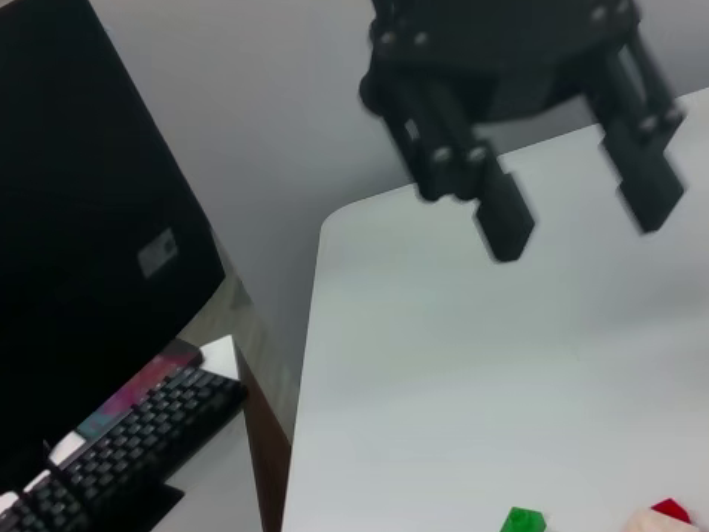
range the surface at [651, 341] to the surface at [495, 5] - 227mm
true distance the surface at [247, 436] to the surface at [544, 425] - 487mm
3D dist the surface at [146, 306] to the surface at [708, 361] - 593mm
estimated depth of the surface at [247, 436] - 903mm
the surface at [465, 415] depth value - 502mm
the surface at [146, 306] depth - 910mm
the surface at [708, 361] z-depth - 466mm
